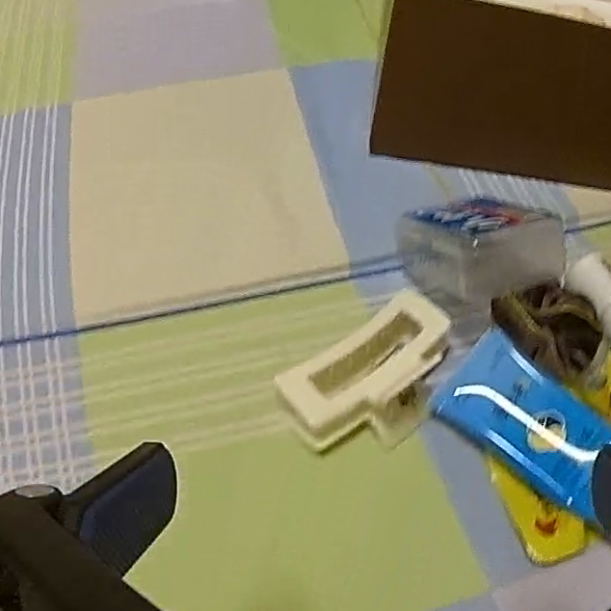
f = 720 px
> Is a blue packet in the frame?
yes
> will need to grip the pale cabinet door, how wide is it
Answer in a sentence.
This photo doesn't show any pale cabinet door.
